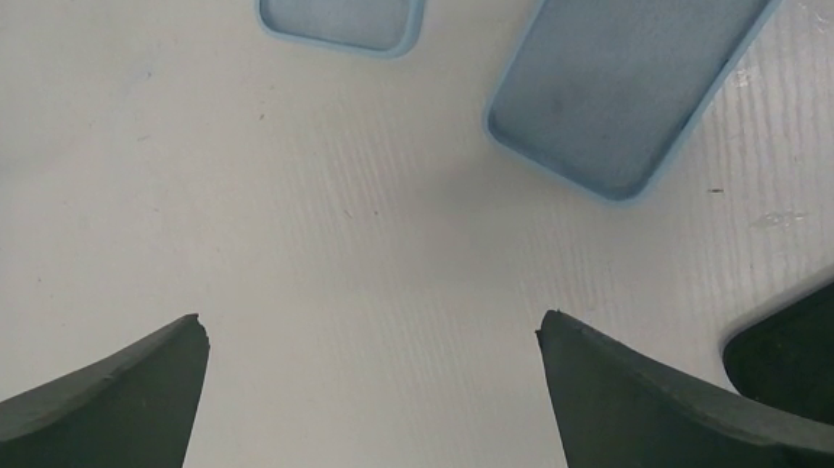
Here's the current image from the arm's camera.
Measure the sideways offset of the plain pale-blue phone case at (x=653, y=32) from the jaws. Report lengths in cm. right 10.6
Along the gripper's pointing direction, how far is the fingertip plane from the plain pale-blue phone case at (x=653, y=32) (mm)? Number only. 121
